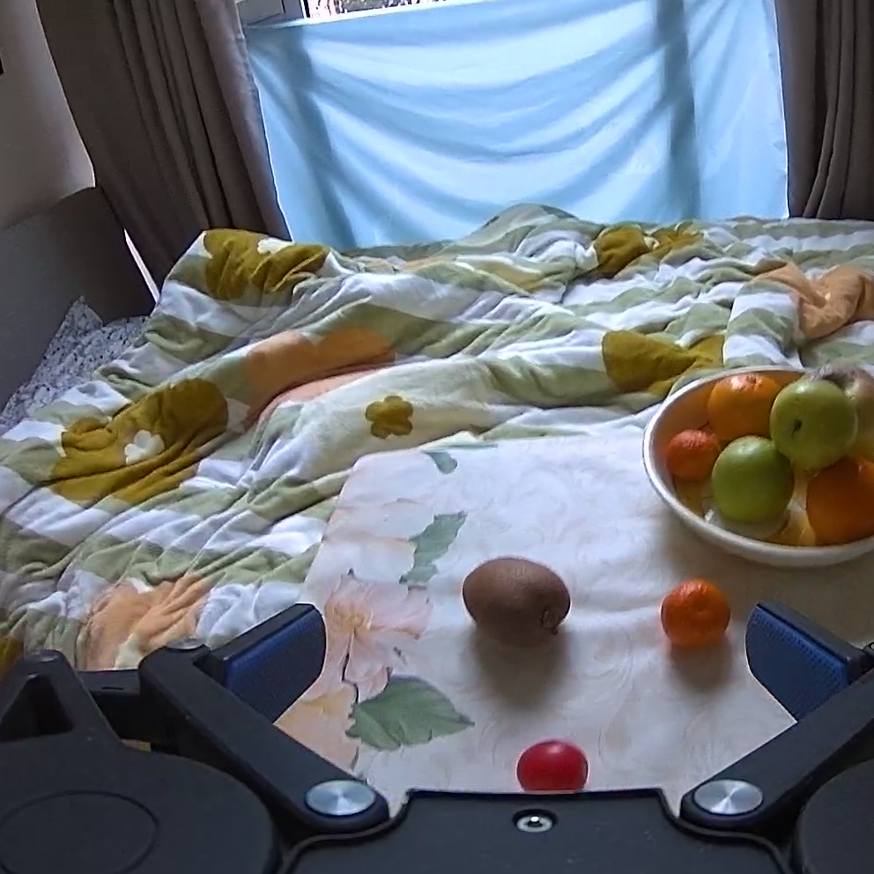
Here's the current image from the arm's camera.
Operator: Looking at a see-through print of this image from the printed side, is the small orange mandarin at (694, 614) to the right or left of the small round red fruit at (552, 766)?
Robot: right
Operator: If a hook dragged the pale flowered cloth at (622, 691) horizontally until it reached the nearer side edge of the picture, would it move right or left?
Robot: right
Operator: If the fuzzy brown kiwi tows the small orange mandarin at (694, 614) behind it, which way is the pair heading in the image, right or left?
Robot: left
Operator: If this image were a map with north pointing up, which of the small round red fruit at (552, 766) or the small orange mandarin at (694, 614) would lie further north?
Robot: the small orange mandarin
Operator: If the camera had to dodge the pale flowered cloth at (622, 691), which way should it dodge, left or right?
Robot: left
